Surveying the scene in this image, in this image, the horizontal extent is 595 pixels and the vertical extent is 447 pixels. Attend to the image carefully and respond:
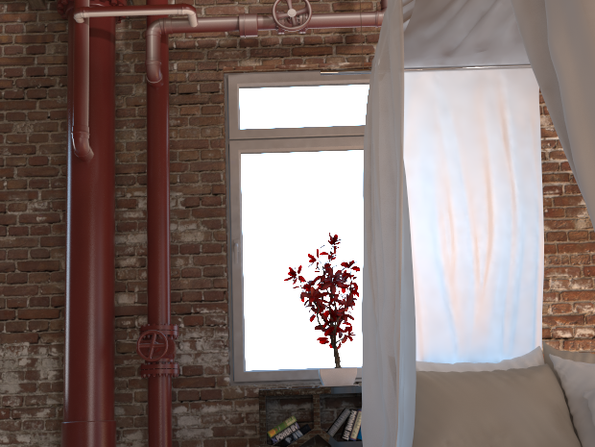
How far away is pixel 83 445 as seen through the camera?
409 cm

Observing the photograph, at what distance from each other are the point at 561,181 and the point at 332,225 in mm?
1300

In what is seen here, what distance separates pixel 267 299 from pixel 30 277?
131 cm

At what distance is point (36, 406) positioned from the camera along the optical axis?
14.6 ft

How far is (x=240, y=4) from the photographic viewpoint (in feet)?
16.4

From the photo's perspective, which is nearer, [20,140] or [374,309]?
[374,309]

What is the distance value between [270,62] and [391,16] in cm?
216

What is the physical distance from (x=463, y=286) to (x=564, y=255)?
1592 millimetres

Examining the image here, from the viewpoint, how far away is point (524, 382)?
302 cm

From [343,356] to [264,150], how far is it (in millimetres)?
1253

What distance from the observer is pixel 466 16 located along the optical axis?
3312 mm

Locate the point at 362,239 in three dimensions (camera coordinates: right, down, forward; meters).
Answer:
(0.36, 0.09, 4.78)

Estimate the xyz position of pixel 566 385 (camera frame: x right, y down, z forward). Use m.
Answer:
(0.98, 0.59, 3.07)

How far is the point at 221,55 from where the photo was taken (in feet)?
16.1

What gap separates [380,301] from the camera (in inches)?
120

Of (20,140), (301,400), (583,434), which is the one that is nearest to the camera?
(583,434)

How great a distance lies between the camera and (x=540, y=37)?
152 cm

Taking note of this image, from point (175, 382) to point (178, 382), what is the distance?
0.02m

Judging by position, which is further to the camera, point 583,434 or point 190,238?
point 190,238

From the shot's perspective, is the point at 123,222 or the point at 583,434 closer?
the point at 583,434

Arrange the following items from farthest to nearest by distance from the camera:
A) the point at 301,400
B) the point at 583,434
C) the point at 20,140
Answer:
the point at 20,140
the point at 301,400
the point at 583,434

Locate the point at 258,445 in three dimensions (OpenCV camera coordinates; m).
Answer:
(-0.20, 1.17, 4.42)

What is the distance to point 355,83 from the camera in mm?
4990
